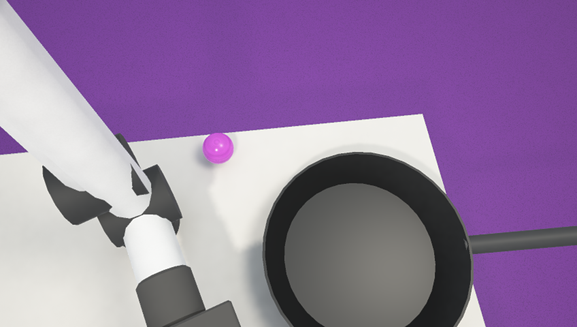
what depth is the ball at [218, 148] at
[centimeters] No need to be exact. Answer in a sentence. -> The camera is 49cm from the ball at [218, 148].
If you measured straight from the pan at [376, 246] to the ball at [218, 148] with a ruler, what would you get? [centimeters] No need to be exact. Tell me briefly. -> About 23cm apart.
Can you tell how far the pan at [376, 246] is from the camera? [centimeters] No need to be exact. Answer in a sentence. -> That's 49cm.
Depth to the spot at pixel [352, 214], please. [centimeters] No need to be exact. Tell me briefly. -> Looks like 50cm.
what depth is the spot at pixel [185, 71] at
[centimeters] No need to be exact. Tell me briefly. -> Roughly 129cm from the viewpoint.
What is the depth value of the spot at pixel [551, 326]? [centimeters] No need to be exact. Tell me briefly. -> Roughly 108cm.
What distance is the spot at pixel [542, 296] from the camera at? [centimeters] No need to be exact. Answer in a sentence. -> That's 111cm.
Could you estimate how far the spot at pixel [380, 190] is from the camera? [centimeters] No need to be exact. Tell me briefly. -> Estimated at 52cm.
